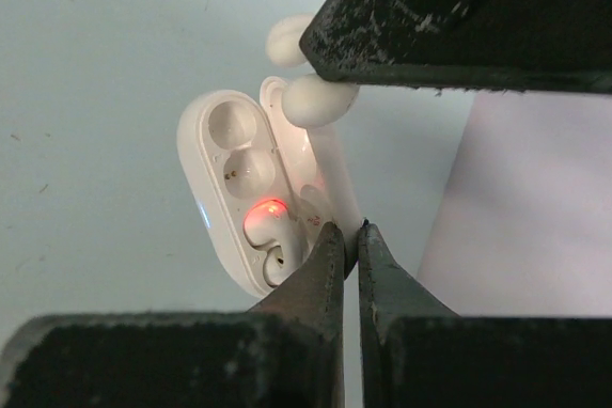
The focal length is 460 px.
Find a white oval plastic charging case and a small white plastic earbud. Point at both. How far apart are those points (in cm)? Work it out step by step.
White oval plastic charging case: at (248, 160), depth: about 13.8 cm
Small white plastic earbud: at (272, 233), depth: about 13.6 cm
Gap in the image plane: about 2.3 cm
Depth gap = 13.8 - 13.6 = 0.2 cm
Distance = sqrt(gap in the image plane^2 + depth gap^2) = sqrt(2.3^2 + 0.2^2) = 2.3 cm
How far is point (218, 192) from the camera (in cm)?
13.3
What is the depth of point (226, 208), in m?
0.13
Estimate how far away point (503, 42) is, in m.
0.08
